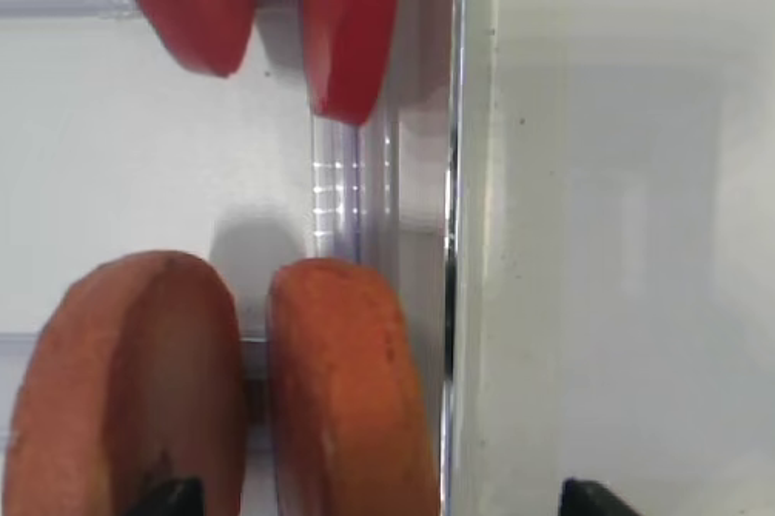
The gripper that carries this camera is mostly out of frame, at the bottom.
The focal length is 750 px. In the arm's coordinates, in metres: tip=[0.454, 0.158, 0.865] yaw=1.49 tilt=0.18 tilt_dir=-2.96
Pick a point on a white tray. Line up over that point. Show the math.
White tray: pixel (461, 385)
Where the gripper would land: (382, 510)
Gap right in the picture: about 0.019 m
Gap up in the picture: about -0.002 m
Picture right, in the arm's axes = (cos(yaw), sin(yaw)) = (cos(1.49), sin(1.49)) = (0.081, 0.997)
Picture up, in the arm's axes = (-sin(yaw), cos(yaw)) = (-0.997, 0.081)
Move = gap right * picture right + gap up * picture up = 0.019 * (0.081, 0.997) + (-0.002) * (-0.997, 0.081) = (0.004, 0.019) m
Goal = tip + move = (0.454, 0.158) + (0.004, 0.019) = (0.458, 0.177) m
Length of the move = sqrt(0.004^2 + 0.019^2) = 0.019 m
Already lined up (within 0.02 m)? 0.019 < 0.02, so yes
